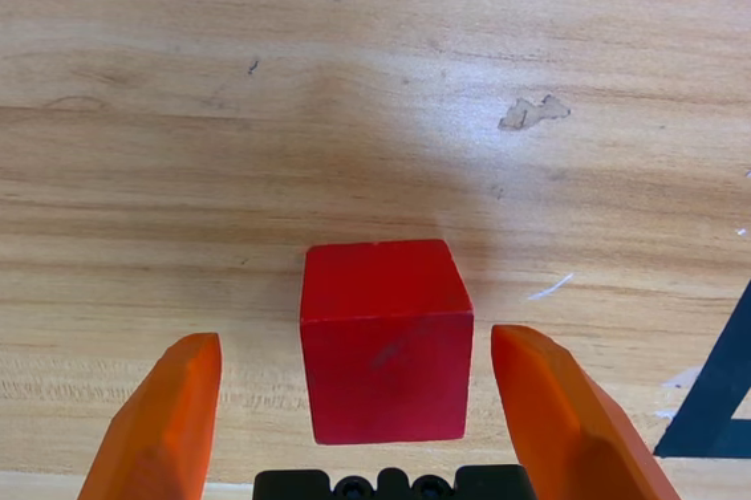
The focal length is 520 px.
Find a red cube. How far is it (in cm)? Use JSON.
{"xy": [388, 340], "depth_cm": 12.1}
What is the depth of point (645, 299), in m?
0.160
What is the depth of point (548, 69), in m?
0.126
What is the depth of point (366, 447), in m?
0.196
